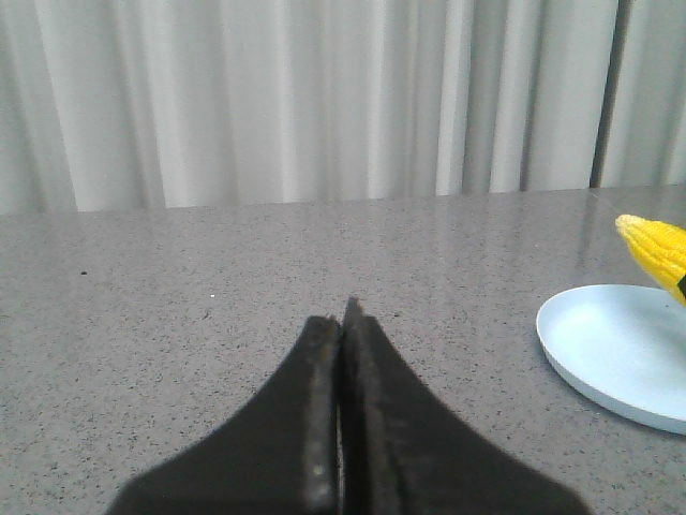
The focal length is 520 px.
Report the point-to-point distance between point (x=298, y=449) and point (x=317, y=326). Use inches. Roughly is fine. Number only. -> 2
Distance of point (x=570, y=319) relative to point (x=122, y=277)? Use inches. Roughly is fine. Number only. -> 18
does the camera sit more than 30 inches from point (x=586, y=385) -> nope
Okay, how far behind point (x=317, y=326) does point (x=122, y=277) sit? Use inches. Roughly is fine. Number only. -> 19
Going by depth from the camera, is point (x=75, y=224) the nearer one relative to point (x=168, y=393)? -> nope
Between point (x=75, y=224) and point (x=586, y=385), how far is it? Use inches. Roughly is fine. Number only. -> 26
